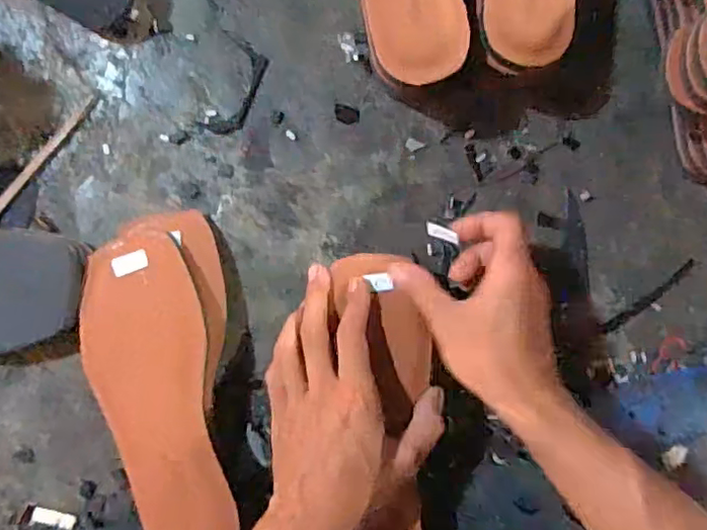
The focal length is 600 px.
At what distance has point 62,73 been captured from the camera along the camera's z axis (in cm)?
47.2

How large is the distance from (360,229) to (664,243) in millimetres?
250

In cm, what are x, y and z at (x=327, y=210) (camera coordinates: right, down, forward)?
(-2.0, -4.5, 47.8)

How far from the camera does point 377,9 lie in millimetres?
389

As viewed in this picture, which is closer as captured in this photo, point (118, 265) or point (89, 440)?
point (118, 265)

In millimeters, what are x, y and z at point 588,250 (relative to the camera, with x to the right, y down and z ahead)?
(192, -13, 488)

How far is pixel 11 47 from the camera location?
1.548 feet

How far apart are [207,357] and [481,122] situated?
10.91 inches

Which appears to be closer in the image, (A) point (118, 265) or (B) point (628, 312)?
(A) point (118, 265)

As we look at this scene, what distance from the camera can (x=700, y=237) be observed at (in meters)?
0.49

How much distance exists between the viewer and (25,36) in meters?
0.47

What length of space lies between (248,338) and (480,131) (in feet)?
0.81

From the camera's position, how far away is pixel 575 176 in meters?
0.48

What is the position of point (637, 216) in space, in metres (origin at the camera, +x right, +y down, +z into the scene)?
(0.233, -0.041, 0.486)

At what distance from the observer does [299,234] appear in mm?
477

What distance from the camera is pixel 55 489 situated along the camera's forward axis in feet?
1.60

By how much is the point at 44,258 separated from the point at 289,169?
203 mm

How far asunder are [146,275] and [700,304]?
43.7 centimetres

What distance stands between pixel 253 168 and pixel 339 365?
6.86 inches

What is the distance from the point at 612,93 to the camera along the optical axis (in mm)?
470
